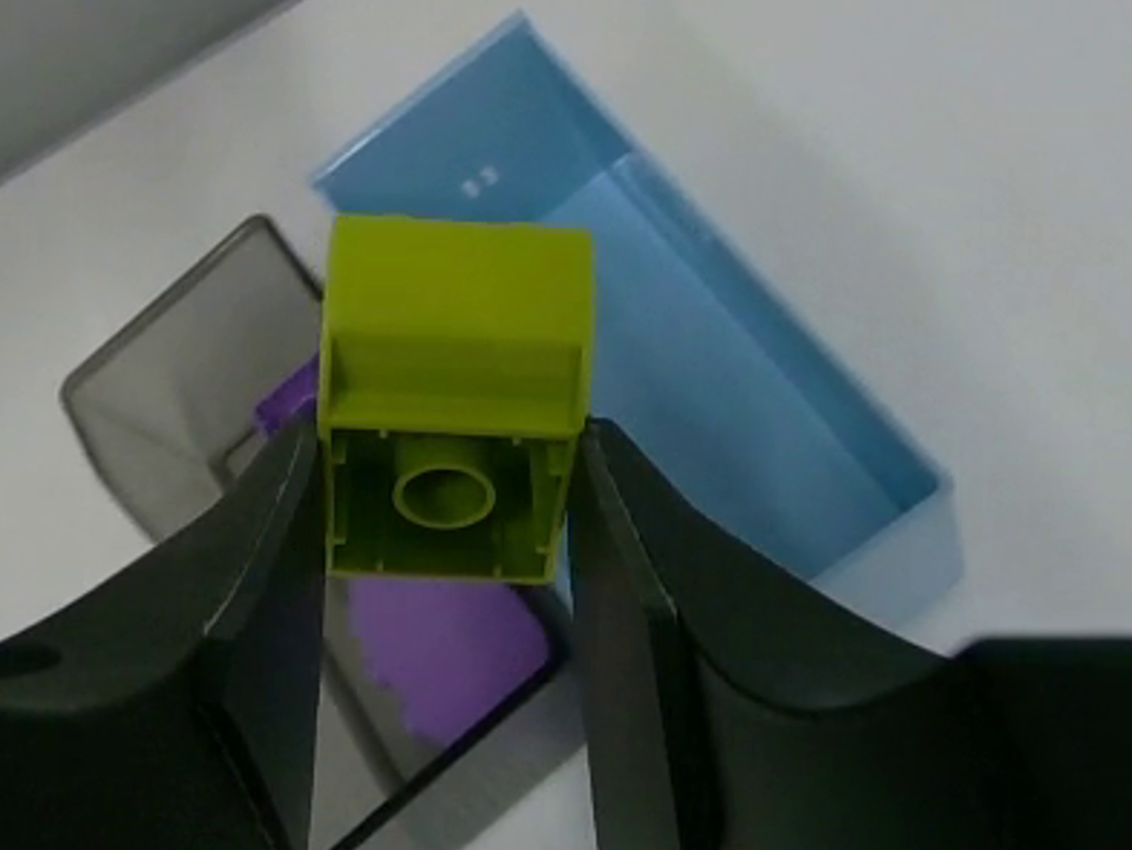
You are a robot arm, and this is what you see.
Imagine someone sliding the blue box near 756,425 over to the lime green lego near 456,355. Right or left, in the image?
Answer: left
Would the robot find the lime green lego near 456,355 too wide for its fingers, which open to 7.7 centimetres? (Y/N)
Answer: N
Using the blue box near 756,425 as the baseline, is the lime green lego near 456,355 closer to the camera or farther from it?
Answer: closer
